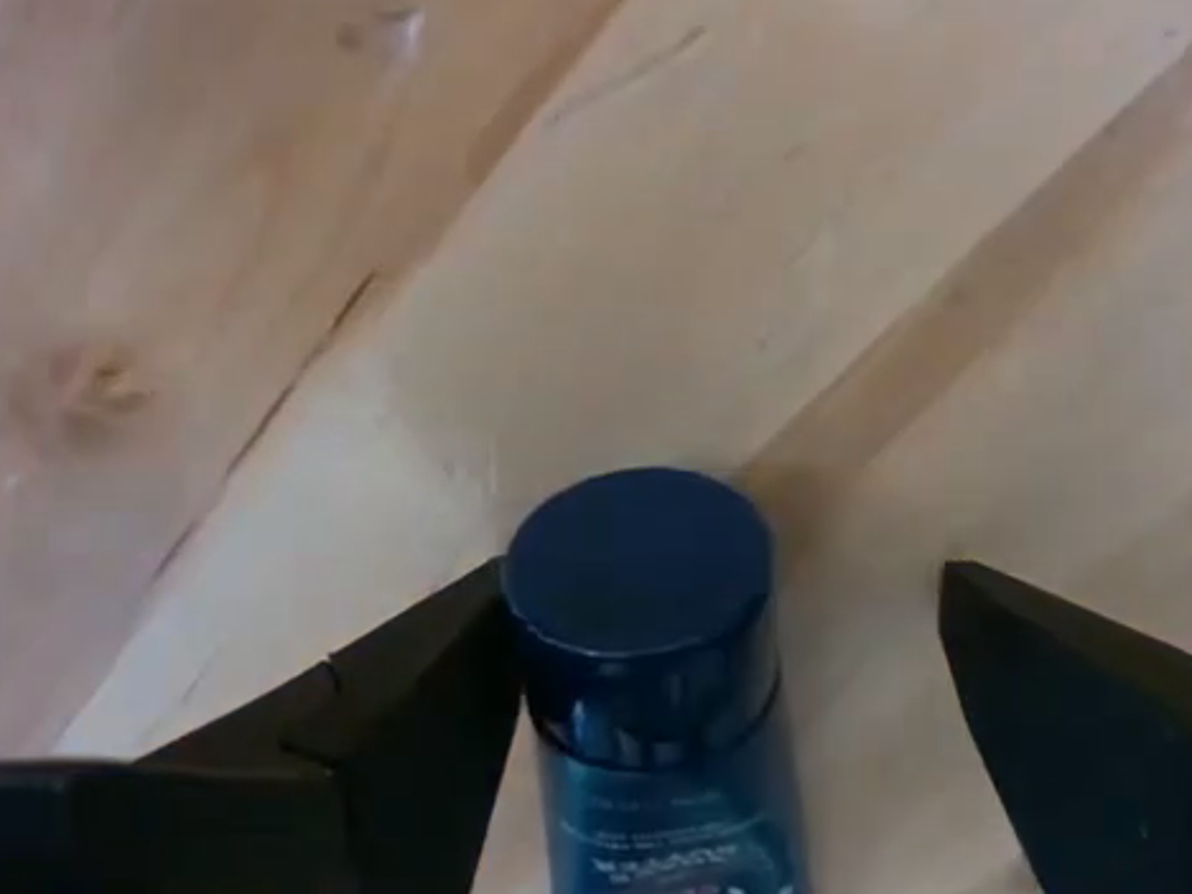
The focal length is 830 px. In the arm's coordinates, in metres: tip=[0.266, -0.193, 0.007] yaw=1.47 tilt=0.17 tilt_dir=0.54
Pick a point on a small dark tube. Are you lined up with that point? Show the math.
Small dark tube: pixel (653, 671)
Going straight down, the gripper lands at: (738, 592)
Error right in the picture ~ -0.013 m
Error up in the picture ~ 0.009 m, after correcting for the viewing angle (in raw pixels, the point is below the landing spot)
Picture right, in the arm's axes = (cos(yaw), sin(yaw)) = (cos(1.47), sin(1.47)) = (0.101, 0.995)
Picture up, in the arm's axes = (-sin(yaw), cos(yaw)) = (-0.995, 0.101)
Move = error right * picture right + error up * picture up = -0.013 * (0.101, 0.995) + 0.009 * (-0.995, 0.101) = (-0.010, -0.012) m
Target = tip + move = (0.266, -0.193) + (-0.010, -0.012) = (0.256, -0.205) m
Distance to move = sqrt((-0.010)**2 + (-0.012)**2) = 0.016 m
Lined up (within 0.02 m)? 0.016 < 0.02, so yes
